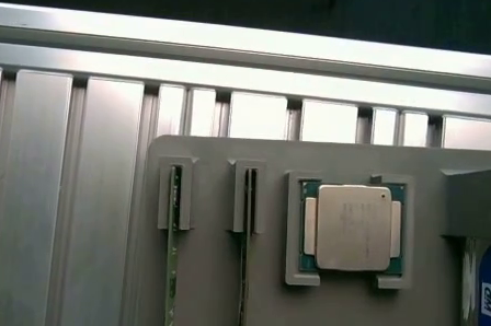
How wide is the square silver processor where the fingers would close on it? Probably around 1.5 in.
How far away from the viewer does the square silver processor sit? Somewhere near 8.5 in.
